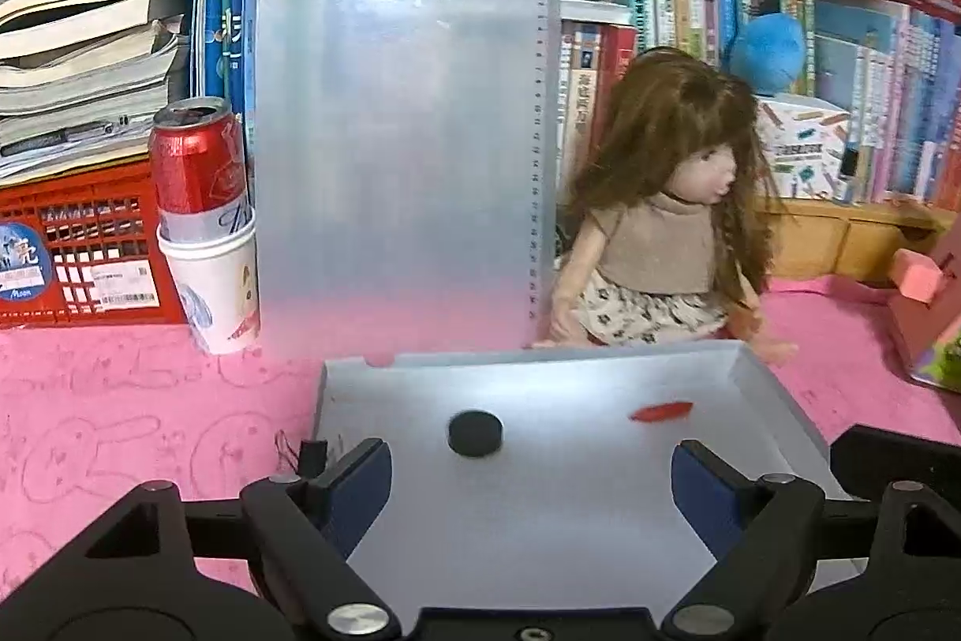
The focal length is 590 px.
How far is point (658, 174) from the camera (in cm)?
40.0
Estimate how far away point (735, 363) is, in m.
0.421
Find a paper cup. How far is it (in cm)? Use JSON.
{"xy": [215, 277], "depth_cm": 36.1}
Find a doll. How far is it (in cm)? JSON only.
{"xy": [667, 260], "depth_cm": 44.7}
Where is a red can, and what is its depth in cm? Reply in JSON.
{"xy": [193, 145], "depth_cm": 30.6}
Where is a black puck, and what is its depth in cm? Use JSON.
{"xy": [474, 434], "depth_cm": 34.5}
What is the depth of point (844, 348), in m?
0.483
